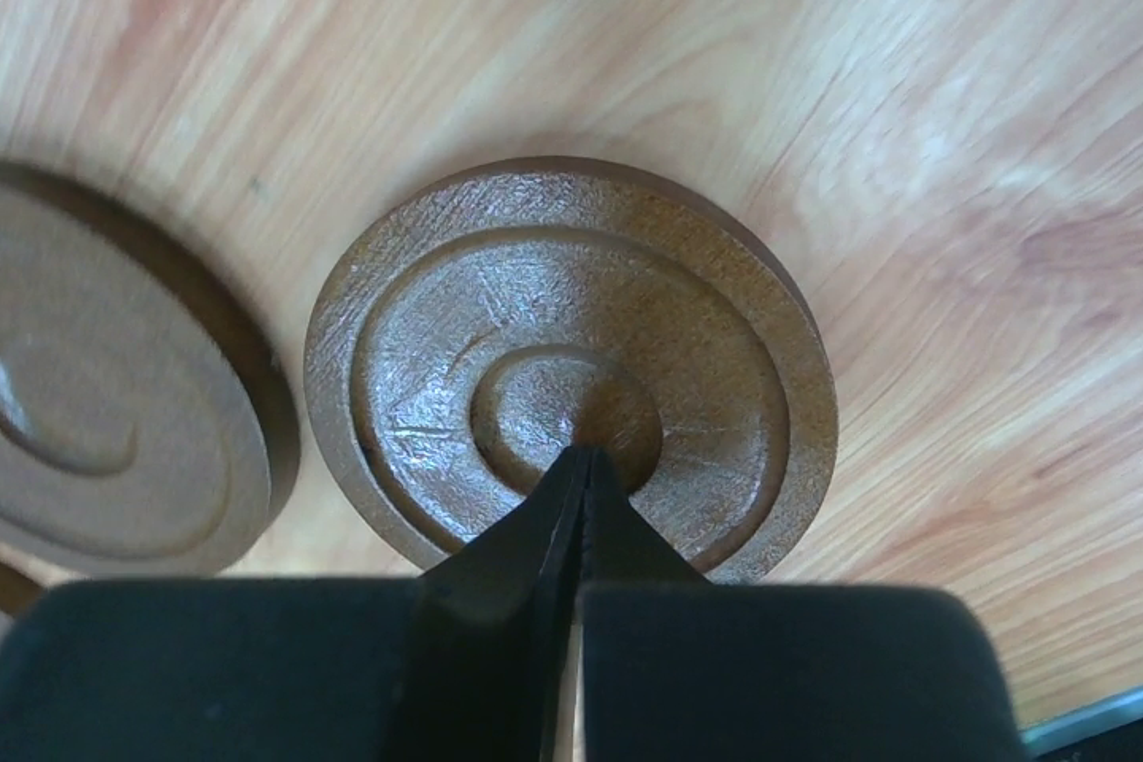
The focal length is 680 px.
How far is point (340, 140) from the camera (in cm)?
12.3
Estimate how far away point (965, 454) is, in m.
0.140
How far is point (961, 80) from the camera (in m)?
0.106
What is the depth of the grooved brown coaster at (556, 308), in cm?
13.3
